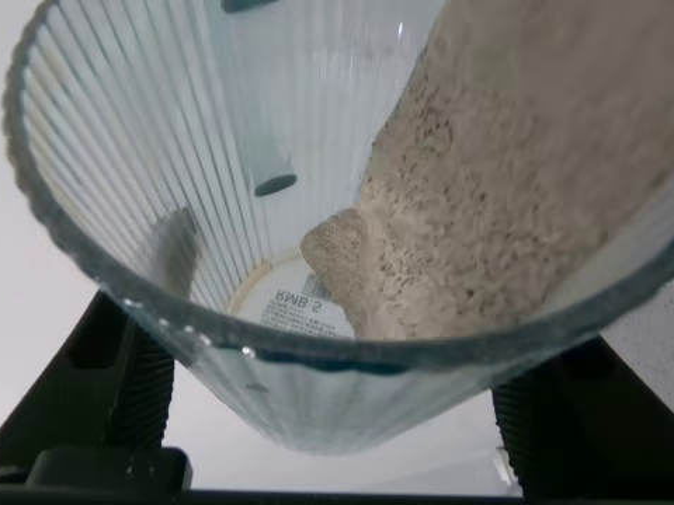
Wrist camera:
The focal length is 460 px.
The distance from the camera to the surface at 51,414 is 6.6 cm.
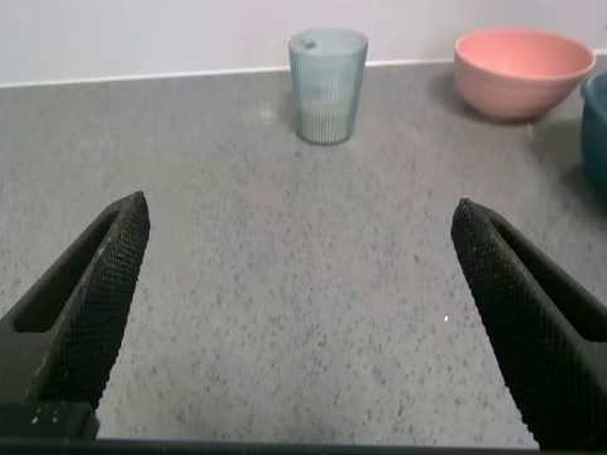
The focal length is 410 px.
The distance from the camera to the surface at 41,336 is 6.8 cm.
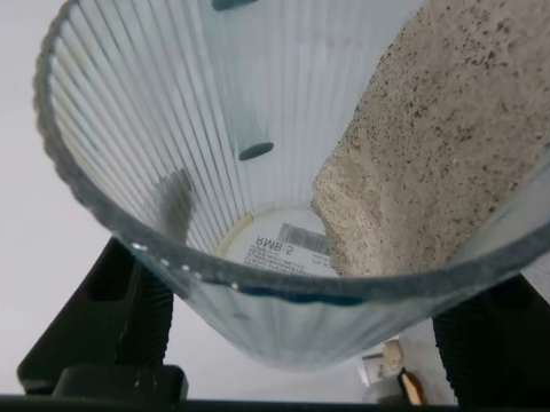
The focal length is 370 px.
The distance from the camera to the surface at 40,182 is 51.3 cm.
